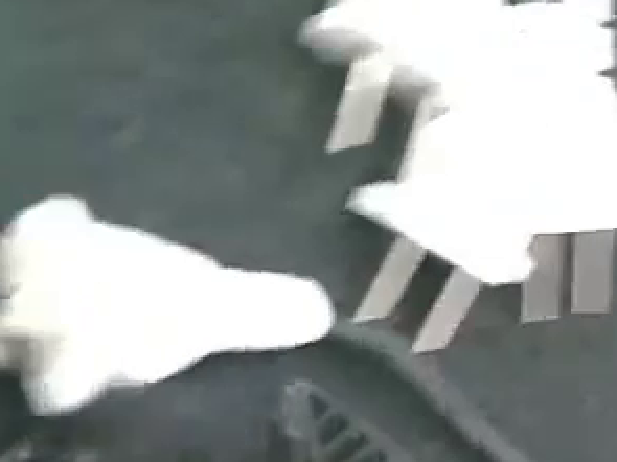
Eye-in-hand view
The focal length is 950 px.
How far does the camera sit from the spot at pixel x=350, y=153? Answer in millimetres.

Looks like 140 mm.

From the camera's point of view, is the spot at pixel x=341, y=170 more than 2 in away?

Yes

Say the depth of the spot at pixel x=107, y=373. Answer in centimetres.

The depth is 11.0 cm.

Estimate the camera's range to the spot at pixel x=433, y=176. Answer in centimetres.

Around 13.7 cm.

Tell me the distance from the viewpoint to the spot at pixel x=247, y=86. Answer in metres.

Depth: 0.129 m.

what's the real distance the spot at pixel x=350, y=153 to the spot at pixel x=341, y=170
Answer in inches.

roughly 0.1 in

